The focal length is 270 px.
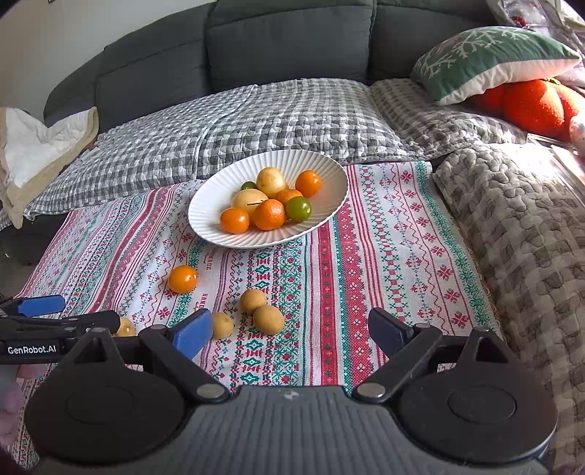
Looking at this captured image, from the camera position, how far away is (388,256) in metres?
0.27

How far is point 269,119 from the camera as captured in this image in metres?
0.47

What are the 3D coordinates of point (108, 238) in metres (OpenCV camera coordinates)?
(-0.322, -0.018, 0.404)

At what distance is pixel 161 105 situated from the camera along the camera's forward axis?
84.2cm

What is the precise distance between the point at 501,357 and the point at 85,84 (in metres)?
1.53

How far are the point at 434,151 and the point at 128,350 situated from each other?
42.1 cm

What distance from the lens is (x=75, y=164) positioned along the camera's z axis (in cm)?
69.4

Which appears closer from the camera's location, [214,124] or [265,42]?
[214,124]

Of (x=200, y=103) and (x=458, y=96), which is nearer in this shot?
(x=458, y=96)

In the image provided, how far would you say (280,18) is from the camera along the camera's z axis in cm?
63.4

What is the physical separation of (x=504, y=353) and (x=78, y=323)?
0.748ft

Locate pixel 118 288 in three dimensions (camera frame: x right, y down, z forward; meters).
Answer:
(-0.227, 0.052, 0.306)

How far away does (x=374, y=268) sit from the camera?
26.7cm

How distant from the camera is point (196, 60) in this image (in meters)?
0.77

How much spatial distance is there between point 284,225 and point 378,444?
28.8 cm

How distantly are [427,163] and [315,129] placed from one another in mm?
189

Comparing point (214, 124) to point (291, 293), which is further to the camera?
point (214, 124)

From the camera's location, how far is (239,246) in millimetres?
272

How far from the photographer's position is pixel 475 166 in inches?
11.15

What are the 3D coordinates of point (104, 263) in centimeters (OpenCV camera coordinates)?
(-29.3, 2.3, 35.7)

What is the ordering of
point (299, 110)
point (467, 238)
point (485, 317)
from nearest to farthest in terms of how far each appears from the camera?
point (485, 317) < point (467, 238) < point (299, 110)

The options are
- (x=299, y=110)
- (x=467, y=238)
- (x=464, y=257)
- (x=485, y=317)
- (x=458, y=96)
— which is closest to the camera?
(x=485, y=317)

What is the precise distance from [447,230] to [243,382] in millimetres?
274
